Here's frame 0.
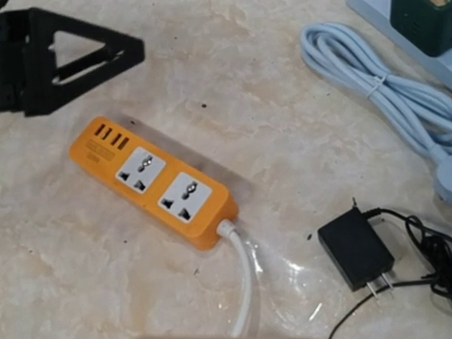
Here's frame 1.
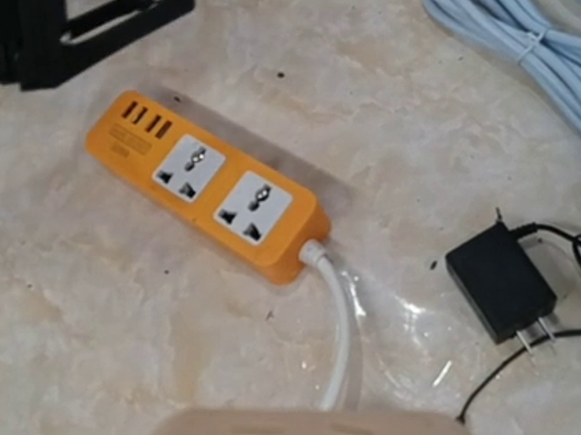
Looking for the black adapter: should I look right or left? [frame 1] right
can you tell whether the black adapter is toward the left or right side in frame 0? right
